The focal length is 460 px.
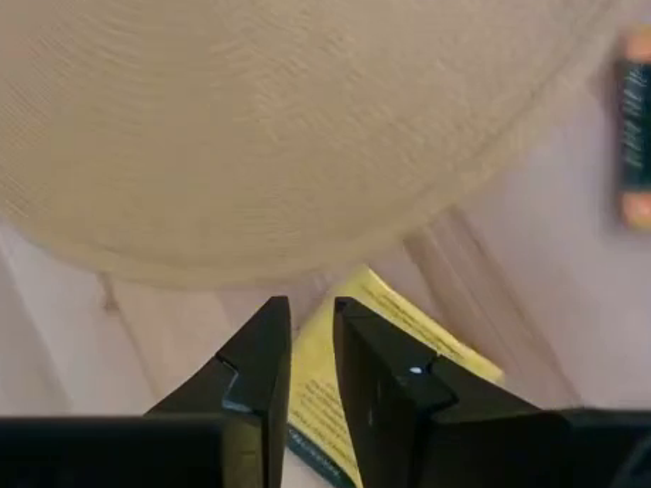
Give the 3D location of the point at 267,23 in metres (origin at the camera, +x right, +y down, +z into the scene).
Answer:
(-0.023, -0.087, 0.181)

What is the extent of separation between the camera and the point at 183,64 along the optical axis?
18.8 cm

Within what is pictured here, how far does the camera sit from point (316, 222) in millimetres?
181

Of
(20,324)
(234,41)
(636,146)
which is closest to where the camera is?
(636,146)

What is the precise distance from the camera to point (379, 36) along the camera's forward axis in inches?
6.89

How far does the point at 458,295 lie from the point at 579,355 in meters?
0.044

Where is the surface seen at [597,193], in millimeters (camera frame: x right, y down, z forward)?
(91, -17, 167)

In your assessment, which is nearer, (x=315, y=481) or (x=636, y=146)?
(x=636, y=146)

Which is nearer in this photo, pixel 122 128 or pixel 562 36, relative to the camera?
pixel 562 36

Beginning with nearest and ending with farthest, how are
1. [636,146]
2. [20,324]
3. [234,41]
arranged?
[636,146]
[234,41]
[20,324]

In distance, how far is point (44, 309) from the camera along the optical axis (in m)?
0.203

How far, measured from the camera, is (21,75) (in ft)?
0.660

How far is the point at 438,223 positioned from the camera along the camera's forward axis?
0.574 ft

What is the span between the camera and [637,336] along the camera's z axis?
16.6cm

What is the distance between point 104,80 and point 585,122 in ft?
0.622

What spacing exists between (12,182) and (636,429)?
24.3 centimetres

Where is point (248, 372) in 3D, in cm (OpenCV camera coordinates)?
(-1.2, 1.9, 6.8)

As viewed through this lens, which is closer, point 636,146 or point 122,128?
point 636,146

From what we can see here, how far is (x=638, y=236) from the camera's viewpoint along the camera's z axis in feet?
0.541

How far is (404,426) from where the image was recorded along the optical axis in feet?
0.226

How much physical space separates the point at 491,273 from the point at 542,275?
0.017 metres

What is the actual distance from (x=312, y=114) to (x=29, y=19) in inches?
5.70

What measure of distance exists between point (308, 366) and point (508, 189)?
0.098 metres
